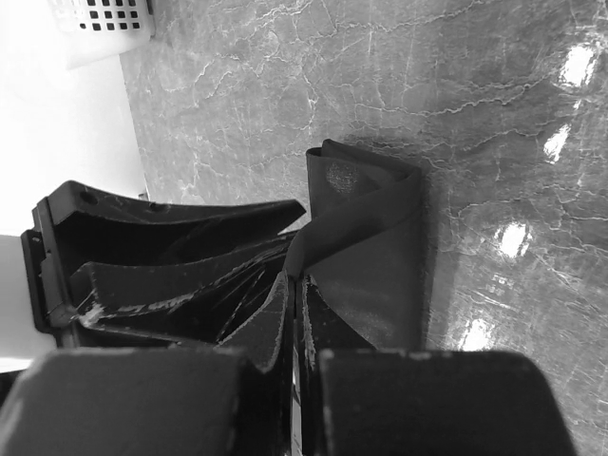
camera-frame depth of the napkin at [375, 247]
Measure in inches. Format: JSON {"answer_in": 6.6}
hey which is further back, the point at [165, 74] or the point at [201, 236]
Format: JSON {"answer": "point at [165, 74]"}
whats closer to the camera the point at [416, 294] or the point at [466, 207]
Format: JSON {"answer": "point at [466, 207]"}
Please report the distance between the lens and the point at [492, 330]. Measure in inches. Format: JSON {"answer_in": 6.6}
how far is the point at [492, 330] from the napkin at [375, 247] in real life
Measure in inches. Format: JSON {"answer_in": 2.6}
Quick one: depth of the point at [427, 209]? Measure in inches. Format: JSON {"answer_in": 7.0}
